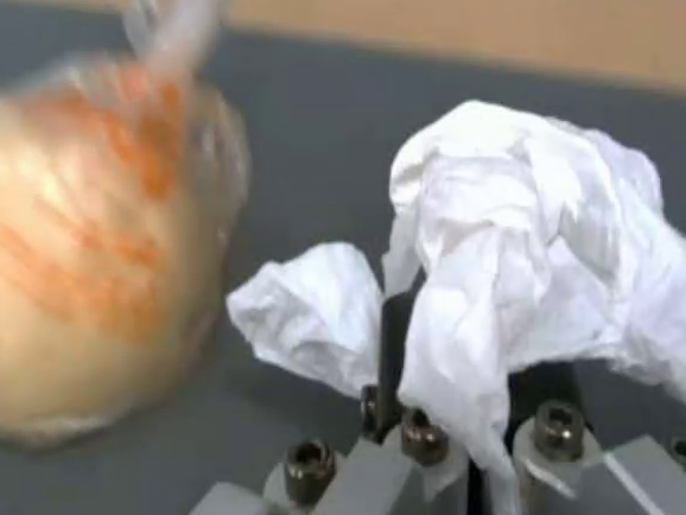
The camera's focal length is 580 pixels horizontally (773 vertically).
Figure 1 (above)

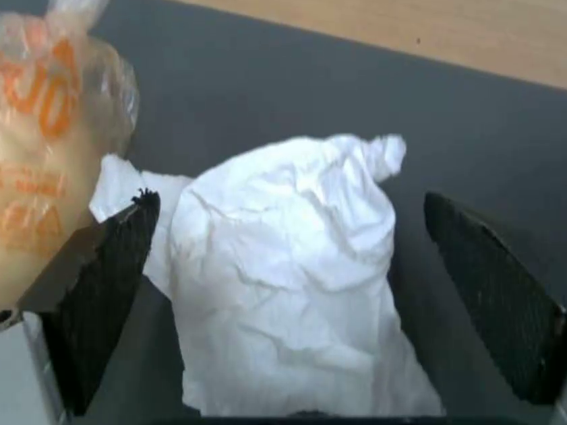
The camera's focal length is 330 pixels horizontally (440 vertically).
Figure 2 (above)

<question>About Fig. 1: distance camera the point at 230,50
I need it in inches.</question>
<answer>About 10.7 inches from the camera.</answer>
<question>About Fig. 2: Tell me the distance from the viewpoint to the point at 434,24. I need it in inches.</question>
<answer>Roughly 9.0 inches from the viewpoint.</answer>
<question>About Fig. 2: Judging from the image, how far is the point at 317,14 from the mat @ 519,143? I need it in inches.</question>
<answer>Around 5.2 inches, point to point.</answer>
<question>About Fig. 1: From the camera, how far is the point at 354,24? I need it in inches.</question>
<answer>Somewhere near 11.0 inches.</answer>
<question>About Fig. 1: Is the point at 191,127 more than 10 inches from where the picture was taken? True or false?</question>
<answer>false</answer>
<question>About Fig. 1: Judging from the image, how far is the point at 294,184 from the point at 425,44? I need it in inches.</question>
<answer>About 3.7 inches.</answer>
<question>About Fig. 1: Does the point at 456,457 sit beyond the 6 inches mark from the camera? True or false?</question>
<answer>false</answer>
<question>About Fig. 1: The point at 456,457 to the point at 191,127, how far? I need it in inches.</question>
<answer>Just about 4.7 inches.</answer>
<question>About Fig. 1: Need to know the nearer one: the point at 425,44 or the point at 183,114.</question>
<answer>The point at 183,114, I think.</answer>
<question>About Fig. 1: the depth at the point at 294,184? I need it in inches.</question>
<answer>8.3 inches or so.</answer>
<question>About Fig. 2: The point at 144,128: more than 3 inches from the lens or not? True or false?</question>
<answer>true</answer>
